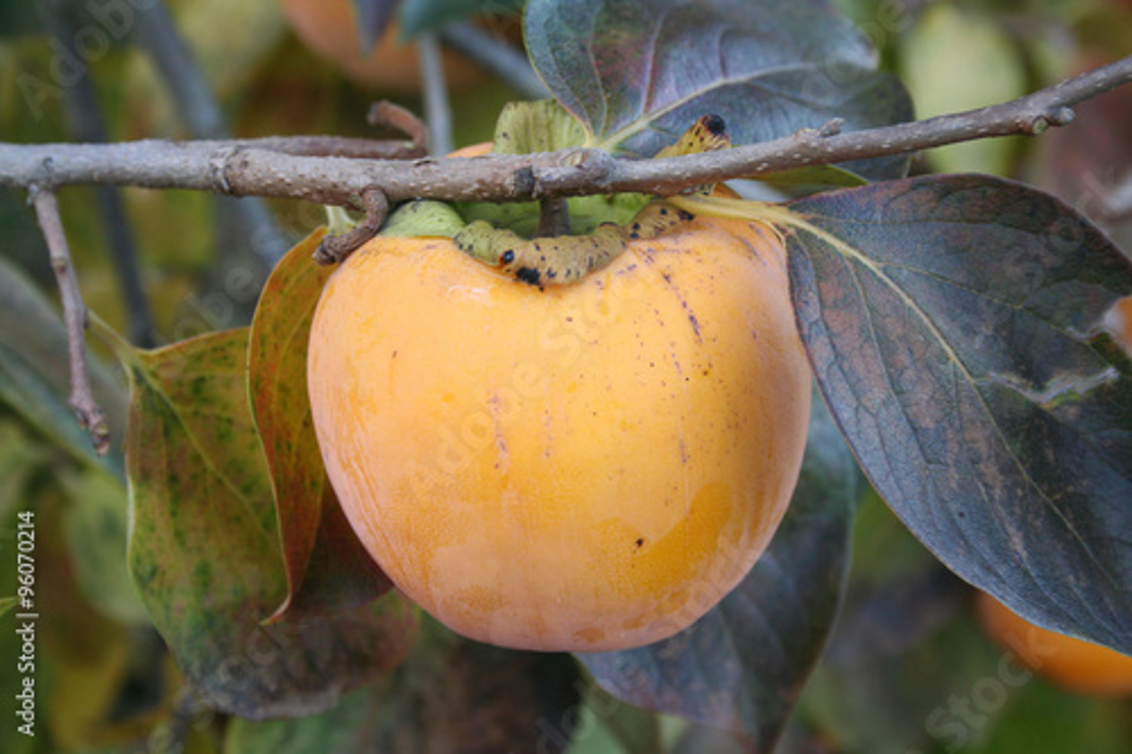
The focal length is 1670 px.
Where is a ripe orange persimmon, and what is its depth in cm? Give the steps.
Position in the image: (562, 431)
Opposite edges: (318, 435), (807, 426)
Size in pixels = sqrt((807 - 318)^2 + (435 - 426)^2) = 489 px
Actual size ≈ 6.7 cm
Distance = focal length * actual size / size in pixels = 1670 * 6.7 / 489 = 22.9 cm
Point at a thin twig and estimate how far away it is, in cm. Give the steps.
Position in the image: (71, 320)
Opposite edges: (44, 189), (100, 453)
Size in pixels = sqrt((100 - 44)^2 + (453 - 189)^2) = 270 px
Actual size ≈ 4.2 cm
Distance = focal length * actual size / size in pixels = 1670 * 4.2 / 270 = 26.0 cm
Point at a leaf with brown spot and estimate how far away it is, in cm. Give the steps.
Position in the image: (297, 447)
Opposite edges: (284, 256), (324, 610)
Size in pixels = sqrt((324 - 284)^2 + (610 - 256)^2) = 356 px
Actual size ≈ 5.6 cm
Distance = focal length * actual size / size in pixels = 1670 * 5.6 / 356 = 26.3 cm
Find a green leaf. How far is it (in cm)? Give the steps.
Position in the image: (232, 544)
Opposite edges: (123, 345), (304, 712)
Size in pixels = sqrt((304 - 123)^2 + (712 - 345)^2) = 409 px
Actual size ≈ 7.0 cm
Distance = focal length * actual size / size in pixels = 1670 * 7.0 / 409 = 28.6 cm
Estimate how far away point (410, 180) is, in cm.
24.0
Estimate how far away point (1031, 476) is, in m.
0.228
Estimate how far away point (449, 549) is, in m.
0.230
